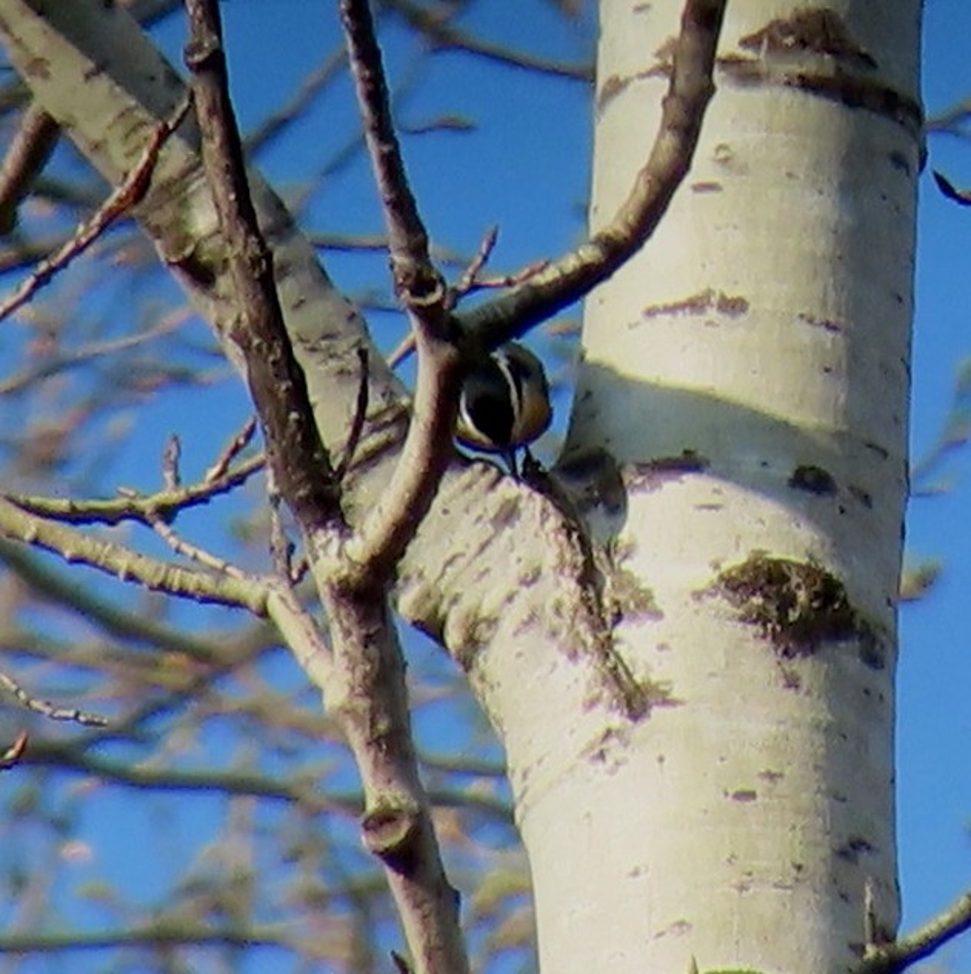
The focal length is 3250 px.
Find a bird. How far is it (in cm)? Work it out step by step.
Location: (503, 403)
Edge pixels: (491, 453), (520, 345)
Span in pixels = √((520 - 491)² + (453 - 345)²) = 112 px
True span ≈ 4.9 cm
Distance = focal length · true span / span in pixels = 3250 · 4.9 / 112 = 142.2 cm
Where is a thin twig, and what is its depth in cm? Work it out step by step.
Location: (136, 500)
Edge pixels: (3, 497), (262, 466)
Span in pixels = √((262 - 3)² + (497 - 466)²) = 261 px
True span ≈ 11.9 cm
Distance = focal length · true span / span in pixels = 3250 · 11.9 / 261 = 148.2 cm
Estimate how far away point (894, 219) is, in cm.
144.2
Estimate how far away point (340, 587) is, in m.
1.27
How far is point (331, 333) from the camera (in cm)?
146.9
